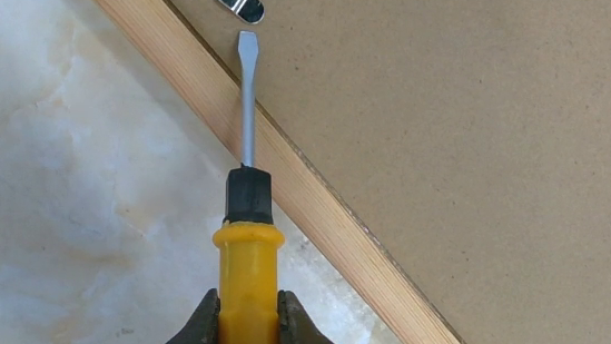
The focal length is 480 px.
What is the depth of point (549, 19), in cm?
15.1
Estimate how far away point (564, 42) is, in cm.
15.3
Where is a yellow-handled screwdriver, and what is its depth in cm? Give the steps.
Location: (247, 310)
Opposite edges: (219, 270), (276, 270)
Apparent size = 276 - 219 = 57 px
Actual size ≈ 1.5 cm
Distance = focal length × actual size / apparent size = 480 × 1.5 / 57 = 12.6 cm
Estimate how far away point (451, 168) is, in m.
0.162
